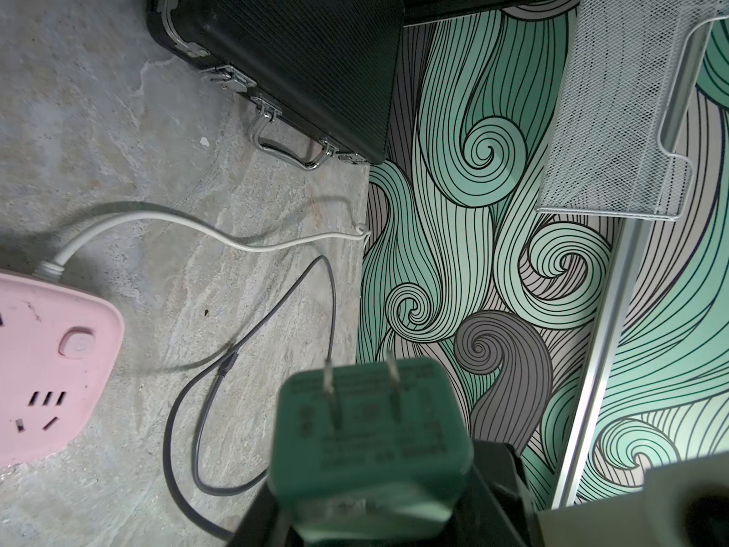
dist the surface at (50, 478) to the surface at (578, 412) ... 0.624 m
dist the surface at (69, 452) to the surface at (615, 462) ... 0.701 m
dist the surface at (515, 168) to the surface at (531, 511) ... 0.526 m
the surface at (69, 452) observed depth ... 0.229 m
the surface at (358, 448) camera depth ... 0.065 m
